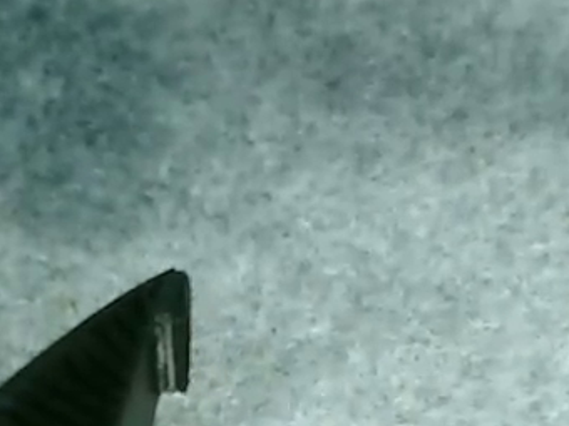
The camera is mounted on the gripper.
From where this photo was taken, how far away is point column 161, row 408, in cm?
Roughly 14.4 centimetres
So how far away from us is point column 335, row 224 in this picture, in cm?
Roughly 13.1 centimetres
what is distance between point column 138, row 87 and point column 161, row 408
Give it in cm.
Roughly 6.2 centimetres
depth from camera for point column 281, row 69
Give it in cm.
Roughly 11.8 centimetres
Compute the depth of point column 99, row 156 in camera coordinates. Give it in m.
Roughly 0.122 metres
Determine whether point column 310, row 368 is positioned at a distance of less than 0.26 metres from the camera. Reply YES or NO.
YES
